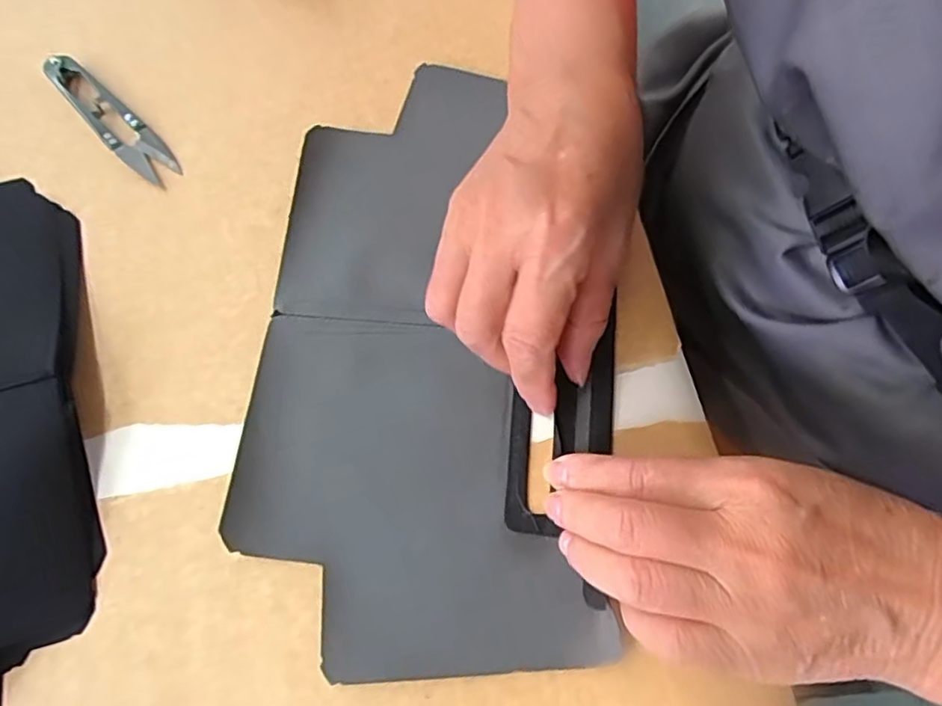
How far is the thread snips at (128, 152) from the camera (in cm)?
32.6
